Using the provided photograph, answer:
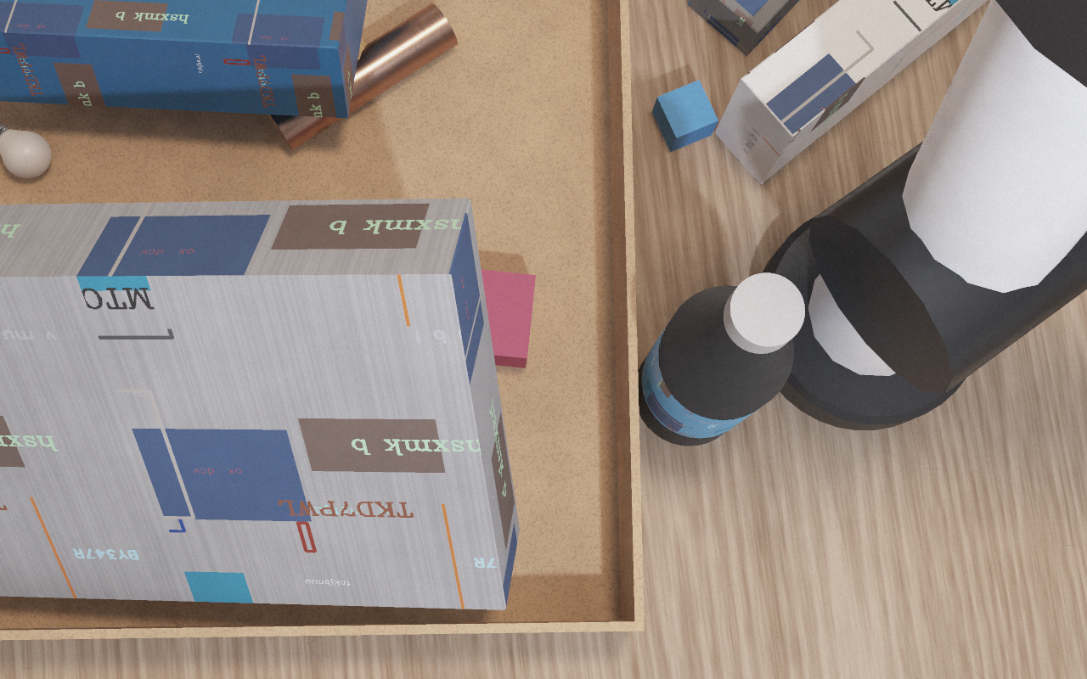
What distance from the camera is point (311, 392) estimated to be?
627 mm

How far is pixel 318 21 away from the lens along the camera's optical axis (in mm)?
743

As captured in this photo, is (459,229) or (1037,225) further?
(459,229)

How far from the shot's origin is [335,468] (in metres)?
0.655

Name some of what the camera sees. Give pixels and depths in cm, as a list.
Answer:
- block (684, 115): 81.8 cm

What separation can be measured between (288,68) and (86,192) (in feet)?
0.505

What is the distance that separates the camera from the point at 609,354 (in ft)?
2.677

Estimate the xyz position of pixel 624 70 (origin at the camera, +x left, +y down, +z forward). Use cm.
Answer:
(-4.2, -14.0, 77.0)

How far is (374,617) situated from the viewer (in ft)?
2.578

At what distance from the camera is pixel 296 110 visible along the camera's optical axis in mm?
774

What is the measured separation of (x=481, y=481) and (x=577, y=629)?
11.3 centimetres

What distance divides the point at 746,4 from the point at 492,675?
390 millimetres

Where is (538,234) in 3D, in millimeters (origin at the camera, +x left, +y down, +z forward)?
(3, -58, 826)

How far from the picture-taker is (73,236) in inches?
24.53

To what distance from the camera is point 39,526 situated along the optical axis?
2.306 ft

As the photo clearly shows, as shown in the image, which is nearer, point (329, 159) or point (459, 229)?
point (459, 229)

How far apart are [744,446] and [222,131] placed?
1.109ft
